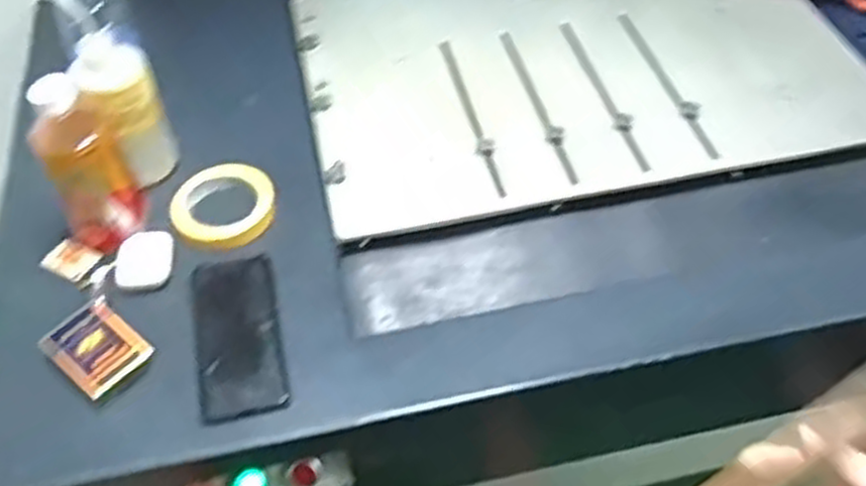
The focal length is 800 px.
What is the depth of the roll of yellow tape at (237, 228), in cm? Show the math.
Edges: (168, 207), (275, 207)
Physical span parallel to the image plane ≈ 11.0 cm
Span in the image = 275 − 168 = 107 px
Distance from the camera = focal length × physical span ÷ span in the image = 800 × 11.0 ÷ 107 = 82.2 cm
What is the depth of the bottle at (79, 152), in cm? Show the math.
Edges: (37, 79), (123, 241)
Physical span parallel to the image plane ≈ 17.2 cm
Span in the image = √((123 − 37)² + (241 − 79)²) = 183 px
Distance from the camera = focal length × physical span ÷ span in the image = 800 × 17.2 ÷ 183 = 75.2 cm
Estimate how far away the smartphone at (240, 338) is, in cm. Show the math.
Edges: (226, 262), (247, 415)
Physical span parallel to the image plane ≈ 14.1 cm
Span in the image = √((247 − 226)² + (415 − 262)²) = 154 px
Distance from the camera = focal length × physical span ÷ span in the image = 800 × 14.1 ÷ 154 = 73.2 cm
